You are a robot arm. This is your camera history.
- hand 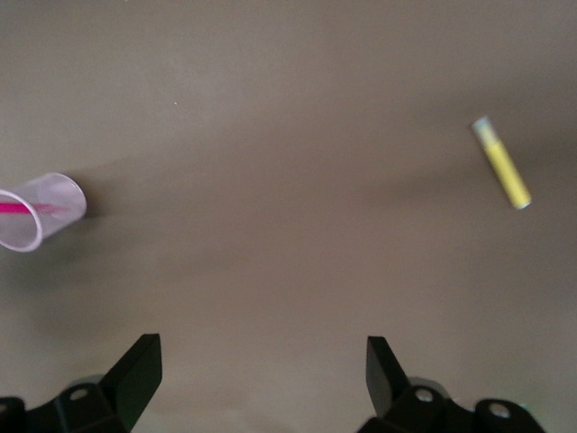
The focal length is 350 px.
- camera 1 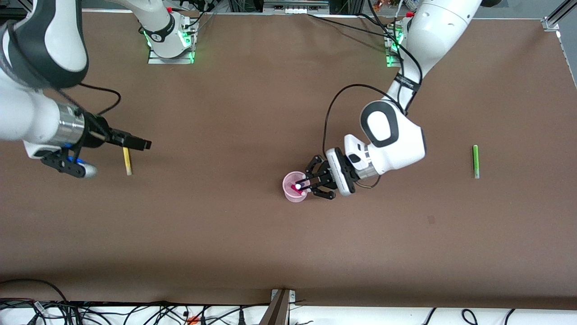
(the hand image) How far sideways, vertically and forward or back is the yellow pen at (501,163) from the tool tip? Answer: Getting the fingertips onto the yellow pen at (501,163) requires moving 280 mm to the right, 96 mm up and 284 mm forward.
